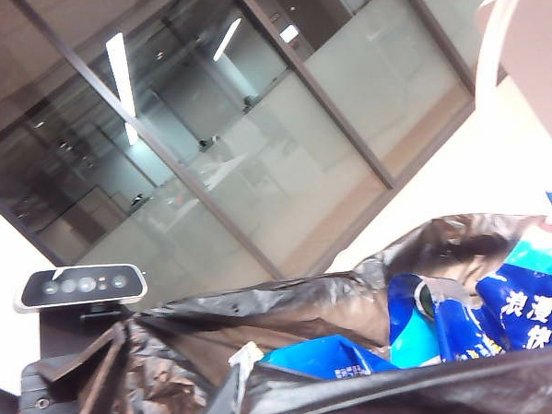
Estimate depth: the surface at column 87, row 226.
~279 centimetres
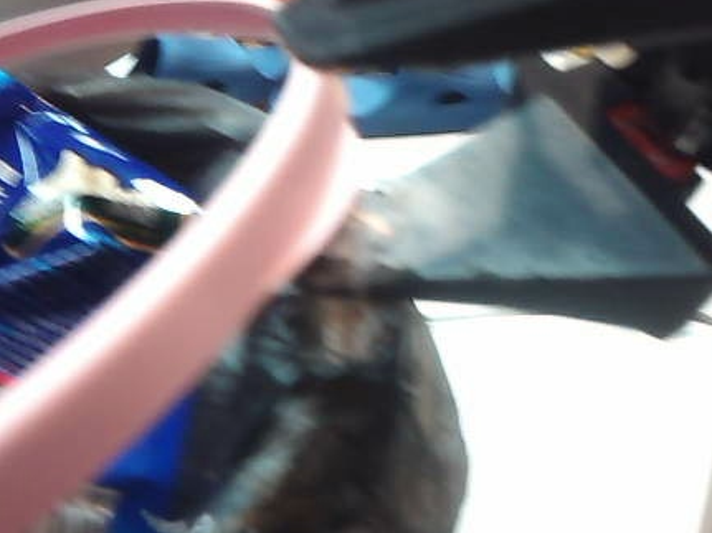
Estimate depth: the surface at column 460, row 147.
~14 centimetres
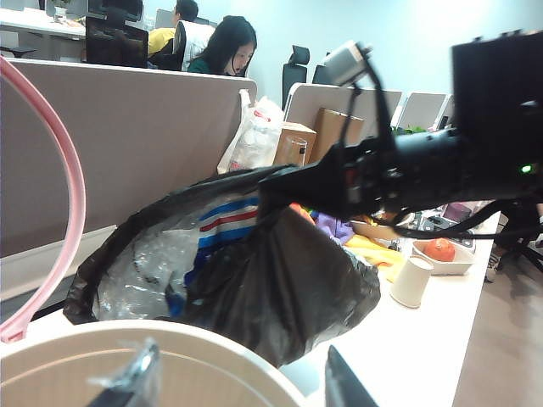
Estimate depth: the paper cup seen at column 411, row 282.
~85 centimetres
